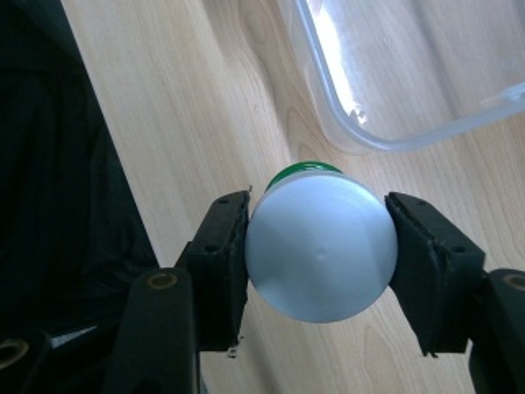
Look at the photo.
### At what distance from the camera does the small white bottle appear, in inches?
3.4 inches from the camera.

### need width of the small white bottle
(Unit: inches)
It's about 1.5 inches across.

